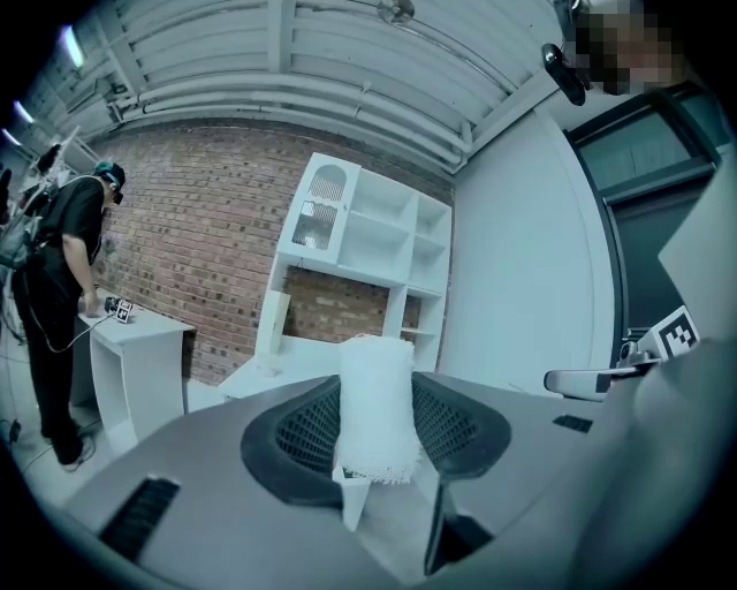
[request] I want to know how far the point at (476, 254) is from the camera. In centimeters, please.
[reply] The camera is 124.2 cm from the point at (476, 254).
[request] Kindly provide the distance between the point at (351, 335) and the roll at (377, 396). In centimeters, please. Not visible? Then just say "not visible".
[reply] About 108.4 cm apart.
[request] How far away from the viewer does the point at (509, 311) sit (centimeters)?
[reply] The camera is 91.9 cm from the point at (509, 311).
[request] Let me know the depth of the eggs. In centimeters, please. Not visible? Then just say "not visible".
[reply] not visible
